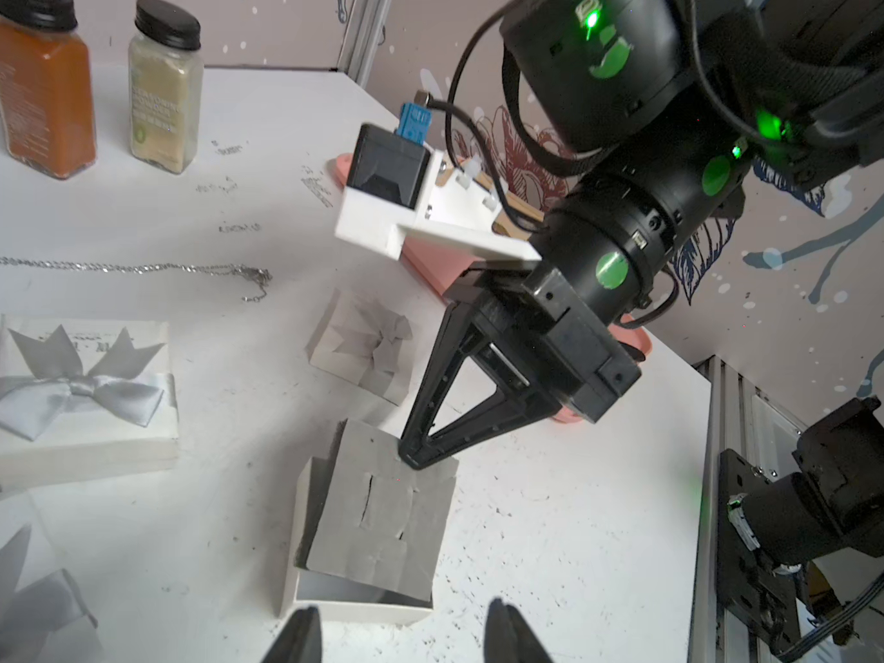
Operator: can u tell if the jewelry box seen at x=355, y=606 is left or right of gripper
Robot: Confirmed: left.
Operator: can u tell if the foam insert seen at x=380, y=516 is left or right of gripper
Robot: Confirmed: left.
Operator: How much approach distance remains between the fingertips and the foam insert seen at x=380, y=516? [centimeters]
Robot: About 9.8 centimeters along the axis.
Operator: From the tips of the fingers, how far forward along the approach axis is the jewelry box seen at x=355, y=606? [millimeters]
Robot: 83 millimeters ahead.
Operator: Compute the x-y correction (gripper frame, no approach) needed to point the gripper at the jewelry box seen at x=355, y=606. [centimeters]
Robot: Move 2.3 centimeters left and 10.5 centimeters down.
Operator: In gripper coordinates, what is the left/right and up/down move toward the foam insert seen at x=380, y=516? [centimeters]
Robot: Shift 1.1 centimeters left and 6.4 centimeters down.
